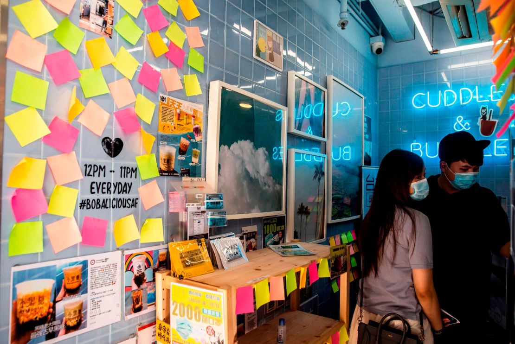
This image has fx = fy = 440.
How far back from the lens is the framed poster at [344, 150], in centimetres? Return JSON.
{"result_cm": 264.7}
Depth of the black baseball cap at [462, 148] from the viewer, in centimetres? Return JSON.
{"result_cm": 178.2}
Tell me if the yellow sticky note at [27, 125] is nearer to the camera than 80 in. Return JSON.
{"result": true}
